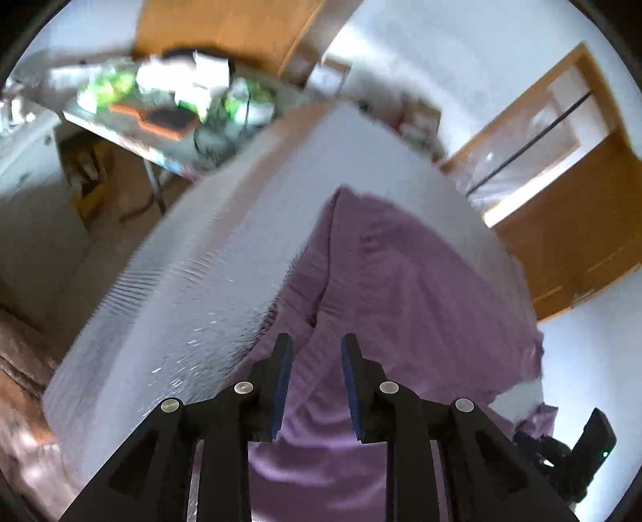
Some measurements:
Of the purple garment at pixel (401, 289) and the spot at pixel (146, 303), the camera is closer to the spot at pixel (146, 303).
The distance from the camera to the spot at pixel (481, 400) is 23.8 centimeters.
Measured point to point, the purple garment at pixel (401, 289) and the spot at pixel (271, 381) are 18.5 centimeters apart.
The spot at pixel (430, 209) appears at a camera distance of 38.6 centimeters.
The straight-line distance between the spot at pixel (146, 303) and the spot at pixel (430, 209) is 41.8 centimeters.
